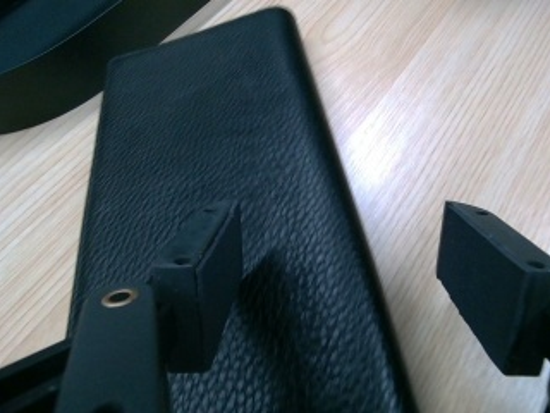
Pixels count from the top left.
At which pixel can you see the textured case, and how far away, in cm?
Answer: column 217, row 147, 14.4 cm
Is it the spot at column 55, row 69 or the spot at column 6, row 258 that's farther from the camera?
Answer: the spot at column 55, row 69
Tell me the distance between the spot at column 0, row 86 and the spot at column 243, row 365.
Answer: 18.3 cm
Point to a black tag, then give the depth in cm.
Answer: This image doesn't seem to have a black tag in it.
